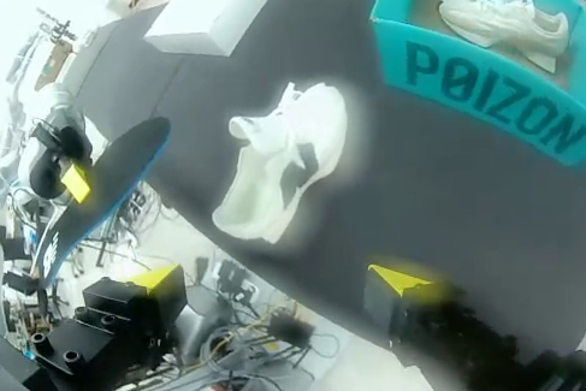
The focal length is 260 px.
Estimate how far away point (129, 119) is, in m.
0.763
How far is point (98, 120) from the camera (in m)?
0.926
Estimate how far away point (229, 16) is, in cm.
52.9
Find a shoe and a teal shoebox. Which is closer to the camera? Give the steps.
Shoe: pixel (293, 144), depth ≈ 36.0 cm
Teal shoebox: pixel (445, 72), depth ≈ 27.7 cm
Depths: 27.7 < 36.0
Answer: teal shoebox
